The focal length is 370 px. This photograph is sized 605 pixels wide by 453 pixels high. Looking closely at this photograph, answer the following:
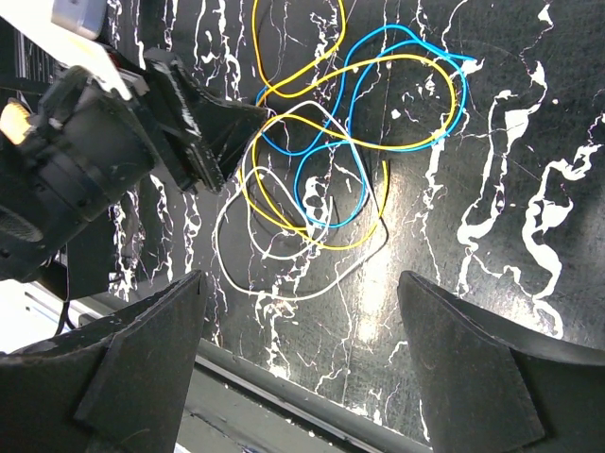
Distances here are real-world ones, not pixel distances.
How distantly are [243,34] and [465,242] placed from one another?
0.264m

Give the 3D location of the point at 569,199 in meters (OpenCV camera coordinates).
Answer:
(0.160, -0.019, 0.223)

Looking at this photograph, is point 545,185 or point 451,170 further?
point 451,170

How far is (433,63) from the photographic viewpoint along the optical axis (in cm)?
25.3

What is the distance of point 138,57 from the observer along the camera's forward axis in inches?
16.49

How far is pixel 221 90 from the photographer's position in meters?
0.359

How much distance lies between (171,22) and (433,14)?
27.4 centimetres

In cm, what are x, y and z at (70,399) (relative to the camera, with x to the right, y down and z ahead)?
(-4.0, 2.9, 6.2)

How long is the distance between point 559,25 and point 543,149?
71mm

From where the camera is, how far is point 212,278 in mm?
403

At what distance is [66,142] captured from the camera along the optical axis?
202 millimetres

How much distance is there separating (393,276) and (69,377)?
0.253m

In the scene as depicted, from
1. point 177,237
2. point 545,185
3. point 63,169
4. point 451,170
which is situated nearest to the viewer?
point 63,169

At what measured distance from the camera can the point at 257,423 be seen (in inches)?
15.54

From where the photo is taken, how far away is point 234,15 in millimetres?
338

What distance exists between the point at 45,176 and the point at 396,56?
23.7 centimetres

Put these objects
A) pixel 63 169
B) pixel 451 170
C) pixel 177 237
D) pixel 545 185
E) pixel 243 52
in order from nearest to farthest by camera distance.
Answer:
pixel 63 169 < pixel 545 185 < pixel 451 170 < pixel 243 52 < pixel 177 237

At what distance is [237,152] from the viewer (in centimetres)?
28.6

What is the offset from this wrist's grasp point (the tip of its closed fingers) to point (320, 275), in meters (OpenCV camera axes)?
(0.015, 0.020, 0.178)

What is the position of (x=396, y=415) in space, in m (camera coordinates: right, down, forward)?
(0.075, 0.154, 0.306)

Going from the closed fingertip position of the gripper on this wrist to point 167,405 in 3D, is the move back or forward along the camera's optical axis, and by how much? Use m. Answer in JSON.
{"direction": "back", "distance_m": 0.044}

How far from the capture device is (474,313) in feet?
0.318

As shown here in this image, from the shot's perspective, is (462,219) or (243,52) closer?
(462,219)

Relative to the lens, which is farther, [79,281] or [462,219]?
[79,281]

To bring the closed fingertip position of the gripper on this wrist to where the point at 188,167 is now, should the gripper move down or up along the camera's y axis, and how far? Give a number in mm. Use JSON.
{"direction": "up", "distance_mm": 62}

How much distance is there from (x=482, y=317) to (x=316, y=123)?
0.244 meters

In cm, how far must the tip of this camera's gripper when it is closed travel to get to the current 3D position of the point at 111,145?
14.6
